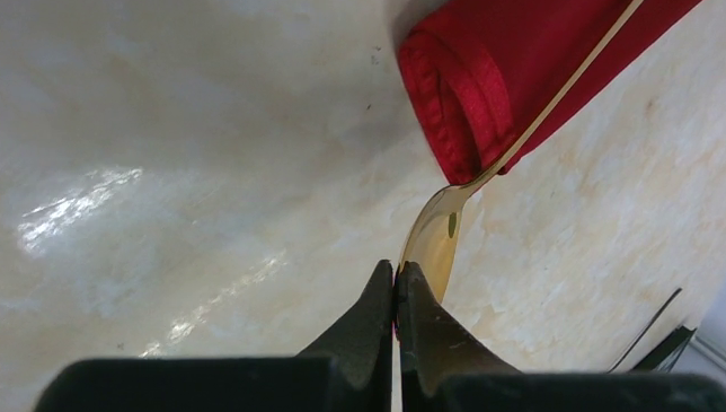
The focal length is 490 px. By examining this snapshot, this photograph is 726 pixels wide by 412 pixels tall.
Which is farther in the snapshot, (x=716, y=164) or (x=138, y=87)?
(x=716, y=164)

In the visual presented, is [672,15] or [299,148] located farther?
[672,15]

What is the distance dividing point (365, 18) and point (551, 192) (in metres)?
0.17

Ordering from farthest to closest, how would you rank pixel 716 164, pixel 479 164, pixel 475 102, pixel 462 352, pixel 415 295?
pixel 716 164, pixel 479 164, pixel 475 102, pixel 415 295, pixel 462 352

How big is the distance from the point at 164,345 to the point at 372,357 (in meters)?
0.12

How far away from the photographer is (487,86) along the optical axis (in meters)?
0.14

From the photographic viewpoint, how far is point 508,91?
0.496ft

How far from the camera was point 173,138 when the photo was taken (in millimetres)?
136

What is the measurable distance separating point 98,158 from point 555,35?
138 mm

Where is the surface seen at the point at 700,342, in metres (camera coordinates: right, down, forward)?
(0.724, 0.293, 0.982)

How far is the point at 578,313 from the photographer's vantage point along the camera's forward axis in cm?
42.1

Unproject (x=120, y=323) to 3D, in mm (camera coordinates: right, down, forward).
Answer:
(-77, 37, 160)

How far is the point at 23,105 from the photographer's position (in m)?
0.11

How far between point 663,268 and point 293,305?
1.525 ft

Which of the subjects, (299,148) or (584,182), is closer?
(299,148)

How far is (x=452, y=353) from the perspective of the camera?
79mm

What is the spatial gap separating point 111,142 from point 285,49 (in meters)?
0.05

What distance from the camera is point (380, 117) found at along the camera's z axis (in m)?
0.17

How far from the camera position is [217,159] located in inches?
5.75

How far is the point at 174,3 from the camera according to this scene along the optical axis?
0.387ft

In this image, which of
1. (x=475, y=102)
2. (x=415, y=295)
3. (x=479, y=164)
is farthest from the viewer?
(x=479, y=164)

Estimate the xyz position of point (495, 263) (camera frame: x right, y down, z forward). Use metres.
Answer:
(0.077, 0.033, 0.278)

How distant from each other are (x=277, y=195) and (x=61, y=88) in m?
0.07
